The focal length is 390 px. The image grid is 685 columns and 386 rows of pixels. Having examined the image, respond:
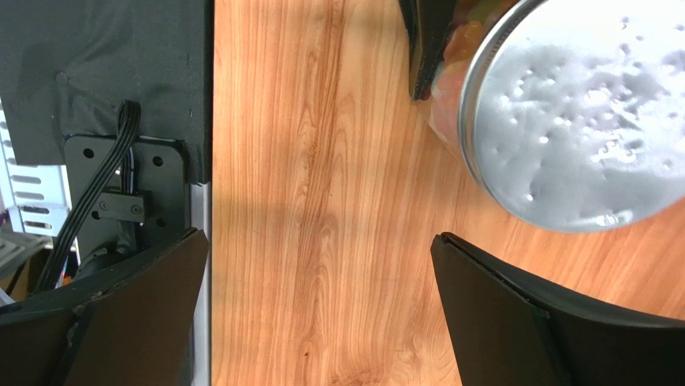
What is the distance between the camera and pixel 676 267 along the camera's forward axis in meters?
0.271

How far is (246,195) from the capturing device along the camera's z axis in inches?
9.54

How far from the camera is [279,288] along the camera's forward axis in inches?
10.64

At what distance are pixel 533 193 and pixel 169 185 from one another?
7.65 inches

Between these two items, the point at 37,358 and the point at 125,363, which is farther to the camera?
the point at 125,363

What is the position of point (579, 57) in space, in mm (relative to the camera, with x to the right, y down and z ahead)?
(70, -40, 120)

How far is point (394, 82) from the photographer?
219mm

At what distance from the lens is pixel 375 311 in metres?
0.280

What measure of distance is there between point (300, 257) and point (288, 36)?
137 millimetres

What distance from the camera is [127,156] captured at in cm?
22.3

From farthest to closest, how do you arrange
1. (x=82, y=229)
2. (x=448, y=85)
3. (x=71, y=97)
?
(x=82, y=229) → (x=71, y=97) → (x=448, y=85)

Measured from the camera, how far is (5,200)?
23.4 cm

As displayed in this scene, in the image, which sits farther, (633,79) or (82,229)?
(82,229)

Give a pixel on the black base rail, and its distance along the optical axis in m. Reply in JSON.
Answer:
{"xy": [92, 58], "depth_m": 0.202}

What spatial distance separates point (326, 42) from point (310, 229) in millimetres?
113

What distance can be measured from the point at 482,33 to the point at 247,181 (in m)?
0.157

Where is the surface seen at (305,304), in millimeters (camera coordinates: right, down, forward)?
(-26, 80, 277)

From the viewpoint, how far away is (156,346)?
0.341 ft
